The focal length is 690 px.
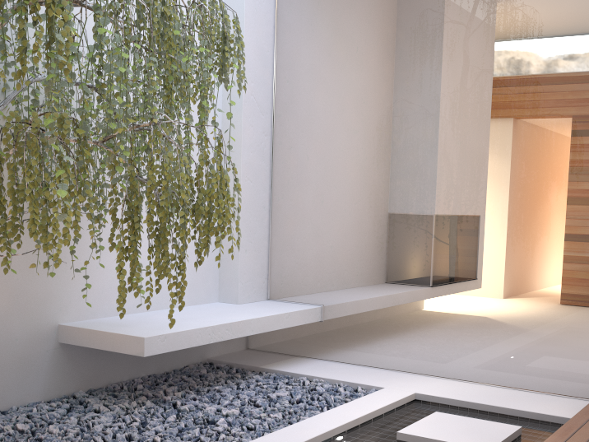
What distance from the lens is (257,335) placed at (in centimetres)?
532

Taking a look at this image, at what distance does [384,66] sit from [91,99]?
1737 millimetres

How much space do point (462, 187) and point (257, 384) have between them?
1745mm

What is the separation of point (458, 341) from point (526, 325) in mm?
480

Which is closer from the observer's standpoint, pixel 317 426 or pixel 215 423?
pixel 317 426

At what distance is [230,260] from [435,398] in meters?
1.86

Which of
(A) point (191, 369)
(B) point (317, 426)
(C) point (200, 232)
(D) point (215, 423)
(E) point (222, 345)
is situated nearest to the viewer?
(C) point (200, 232)

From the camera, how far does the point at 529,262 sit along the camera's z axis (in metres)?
3.95

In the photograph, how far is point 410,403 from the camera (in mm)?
3950

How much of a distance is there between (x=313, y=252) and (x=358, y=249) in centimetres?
38

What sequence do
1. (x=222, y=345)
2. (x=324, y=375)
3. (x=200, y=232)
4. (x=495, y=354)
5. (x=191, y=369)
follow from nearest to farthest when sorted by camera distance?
1. (x=200, y=232)
2. (x=495, y=354)
3. (x=324, y=375)
4. (x=191, y=369)
5. (x=222, y=345)

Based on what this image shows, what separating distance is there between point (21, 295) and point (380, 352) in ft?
6.82

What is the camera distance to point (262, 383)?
4391 millimetres

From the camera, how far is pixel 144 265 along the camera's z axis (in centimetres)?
468

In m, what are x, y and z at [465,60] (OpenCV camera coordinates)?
(1.02, -1.00, 4.24)

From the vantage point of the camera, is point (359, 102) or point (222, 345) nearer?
point (359, 102)

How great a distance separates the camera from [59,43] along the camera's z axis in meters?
2.45

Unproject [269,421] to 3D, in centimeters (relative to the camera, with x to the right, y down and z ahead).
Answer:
(-11, 103, 366)

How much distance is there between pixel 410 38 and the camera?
4.50 metres

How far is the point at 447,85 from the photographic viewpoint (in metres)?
4.32

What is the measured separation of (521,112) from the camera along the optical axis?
400 cm

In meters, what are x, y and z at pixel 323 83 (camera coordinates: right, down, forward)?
(0.19, -0.94, 4.94)
